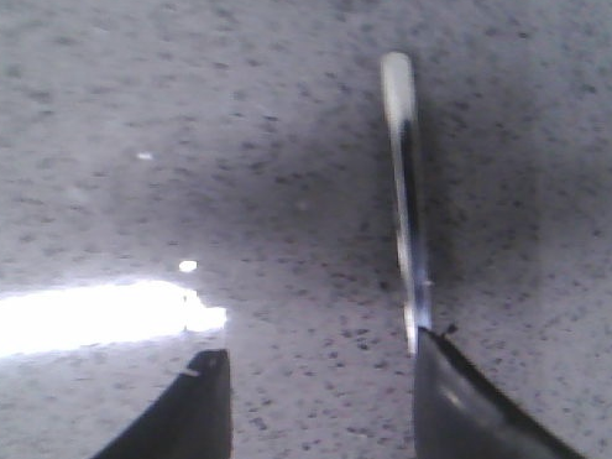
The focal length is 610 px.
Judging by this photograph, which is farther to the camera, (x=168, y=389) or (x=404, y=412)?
(x=404, y=412)

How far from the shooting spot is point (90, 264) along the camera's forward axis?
0.611ft

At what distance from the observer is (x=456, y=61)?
7.32 inches

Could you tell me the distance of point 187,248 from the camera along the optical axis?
0.188 metres

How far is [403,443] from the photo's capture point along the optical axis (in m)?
0.203

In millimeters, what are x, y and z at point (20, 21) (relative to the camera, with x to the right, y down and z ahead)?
(-81, -59, 175)

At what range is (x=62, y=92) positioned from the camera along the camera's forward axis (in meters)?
0.179

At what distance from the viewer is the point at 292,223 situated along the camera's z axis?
0.189 m

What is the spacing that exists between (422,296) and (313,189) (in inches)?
1.94

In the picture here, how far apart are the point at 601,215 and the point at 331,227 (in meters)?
0.087

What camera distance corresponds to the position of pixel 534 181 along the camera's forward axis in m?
0.193

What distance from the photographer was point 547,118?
0.625 feet

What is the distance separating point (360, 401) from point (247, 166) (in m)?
0.085

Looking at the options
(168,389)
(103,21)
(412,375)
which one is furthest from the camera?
(412,375)

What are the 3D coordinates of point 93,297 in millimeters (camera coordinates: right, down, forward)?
(-65, 21, 188)

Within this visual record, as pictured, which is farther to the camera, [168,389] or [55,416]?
[55,416]

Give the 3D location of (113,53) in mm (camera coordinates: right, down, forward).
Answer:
(-56, -51, 178)

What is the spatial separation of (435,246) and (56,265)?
11.7cm

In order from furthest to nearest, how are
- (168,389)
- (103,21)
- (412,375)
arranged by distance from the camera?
1. (412,375)
2. (103,21)
3. (168,389)

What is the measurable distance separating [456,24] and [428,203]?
0.055 metres

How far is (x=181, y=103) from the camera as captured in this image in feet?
0.596

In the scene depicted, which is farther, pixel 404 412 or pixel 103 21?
pixel 404 412

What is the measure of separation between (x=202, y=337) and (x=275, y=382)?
0.091 feet
